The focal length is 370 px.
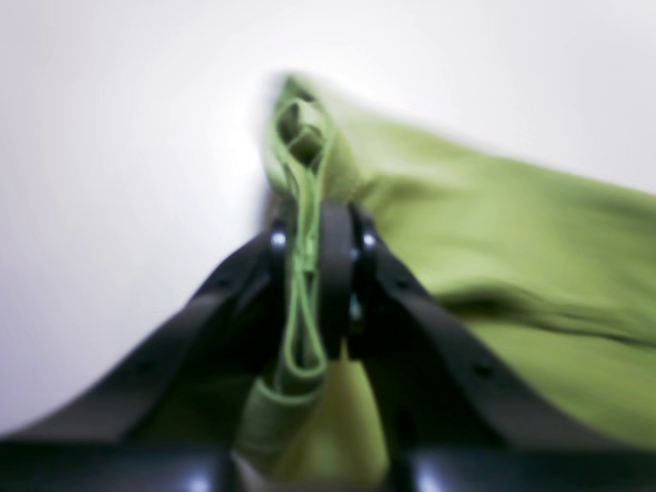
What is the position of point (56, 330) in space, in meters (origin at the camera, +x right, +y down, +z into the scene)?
(-0.150, 0.047, 0.197)

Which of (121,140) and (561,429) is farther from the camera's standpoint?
(121,140)

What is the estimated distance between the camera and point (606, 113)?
0.25m

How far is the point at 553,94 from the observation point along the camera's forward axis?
258 mm

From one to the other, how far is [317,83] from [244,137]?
0.06m

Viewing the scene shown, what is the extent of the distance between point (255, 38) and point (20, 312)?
0.23 meters

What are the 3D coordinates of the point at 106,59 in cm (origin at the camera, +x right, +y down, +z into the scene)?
(-15.7, -13.2, 25.7)

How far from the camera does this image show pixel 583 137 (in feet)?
0.81

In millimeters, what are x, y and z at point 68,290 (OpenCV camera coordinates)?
(-148, 26, 205)

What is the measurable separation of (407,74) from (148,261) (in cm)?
21.2

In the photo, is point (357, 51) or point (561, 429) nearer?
point (561, 429)

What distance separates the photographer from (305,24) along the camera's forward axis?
0.903 ft

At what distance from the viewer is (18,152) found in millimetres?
231

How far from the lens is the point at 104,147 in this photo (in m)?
0.24

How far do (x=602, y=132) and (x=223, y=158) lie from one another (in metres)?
0.25

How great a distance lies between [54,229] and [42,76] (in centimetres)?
11.8

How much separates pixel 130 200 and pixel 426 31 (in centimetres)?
23.9

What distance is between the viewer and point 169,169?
23.4 centimetres

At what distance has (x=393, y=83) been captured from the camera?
0.855 ft

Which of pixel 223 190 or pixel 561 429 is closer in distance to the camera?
pixel 561 429

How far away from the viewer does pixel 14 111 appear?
24.0 cm
